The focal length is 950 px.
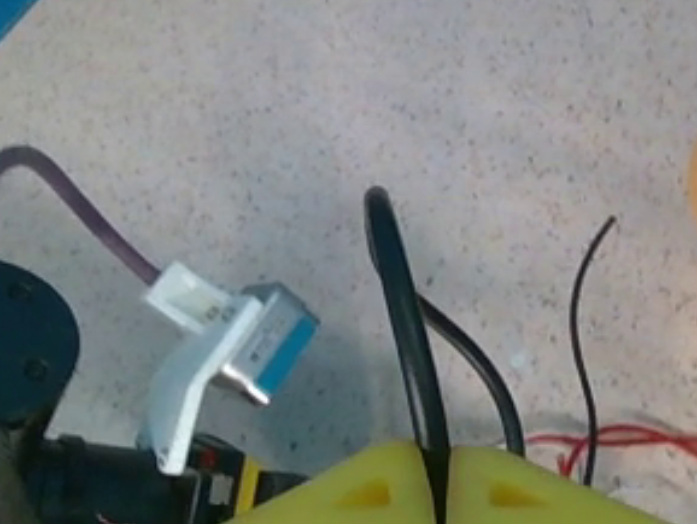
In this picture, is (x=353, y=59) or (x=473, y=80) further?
(x=353, y=59)

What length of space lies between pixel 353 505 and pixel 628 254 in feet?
1.32

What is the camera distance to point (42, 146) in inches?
24.58

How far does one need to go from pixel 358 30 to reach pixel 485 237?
174mm

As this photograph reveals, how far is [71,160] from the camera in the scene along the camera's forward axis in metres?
0.61

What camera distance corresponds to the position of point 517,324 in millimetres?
464

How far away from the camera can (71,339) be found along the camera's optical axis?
0.940 feet

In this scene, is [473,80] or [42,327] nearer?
[42,327]

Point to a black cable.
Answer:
(408, 307)

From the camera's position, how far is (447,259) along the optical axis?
1.615ft

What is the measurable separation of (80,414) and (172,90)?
0.21 metres

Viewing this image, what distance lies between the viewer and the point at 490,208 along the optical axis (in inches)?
19.57

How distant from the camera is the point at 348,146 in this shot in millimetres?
545

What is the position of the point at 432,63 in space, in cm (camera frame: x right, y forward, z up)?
(5.0, 55.1, 11.8)

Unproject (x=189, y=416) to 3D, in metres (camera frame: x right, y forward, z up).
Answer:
(-0.055, 0.344, -0.053)

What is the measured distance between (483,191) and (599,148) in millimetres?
66

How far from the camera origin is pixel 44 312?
0.944ft

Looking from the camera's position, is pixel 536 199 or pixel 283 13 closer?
pixel 536 199
